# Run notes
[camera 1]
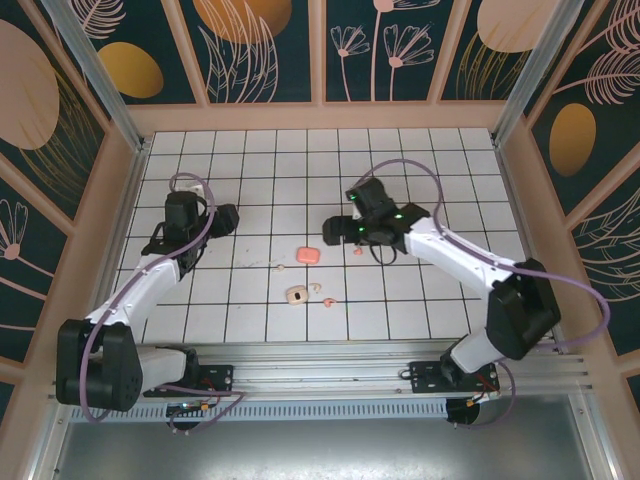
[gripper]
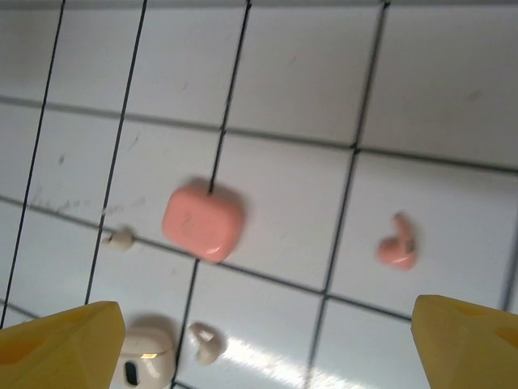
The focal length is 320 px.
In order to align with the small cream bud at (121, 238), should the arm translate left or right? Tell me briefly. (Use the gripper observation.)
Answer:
From what I can see, left.
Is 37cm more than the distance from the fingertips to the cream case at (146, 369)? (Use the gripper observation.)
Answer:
Yes
